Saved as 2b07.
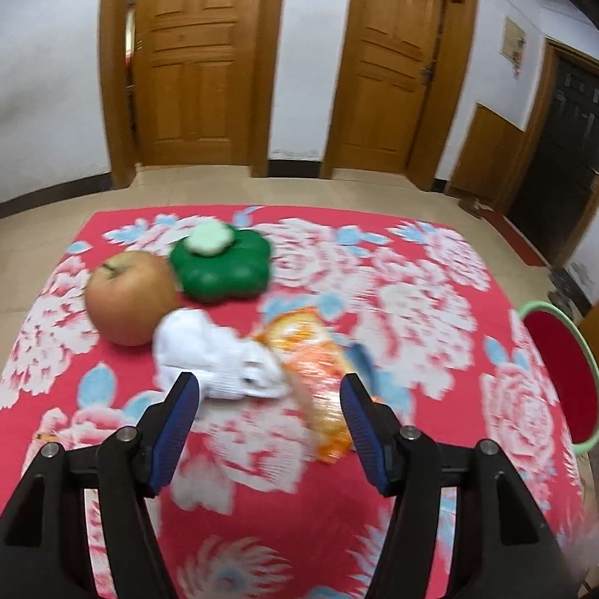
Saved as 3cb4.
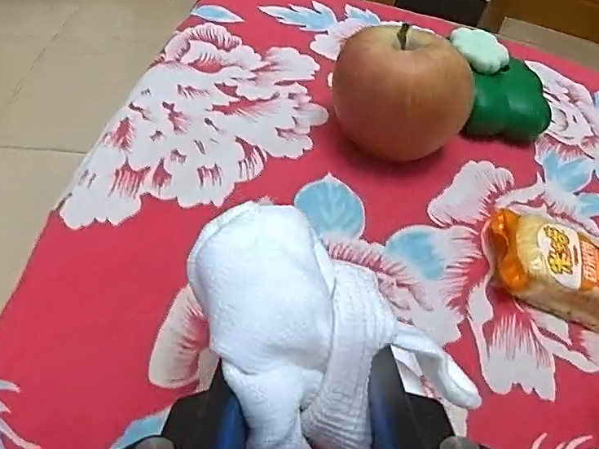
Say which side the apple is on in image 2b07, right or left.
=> Left
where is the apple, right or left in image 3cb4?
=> Right
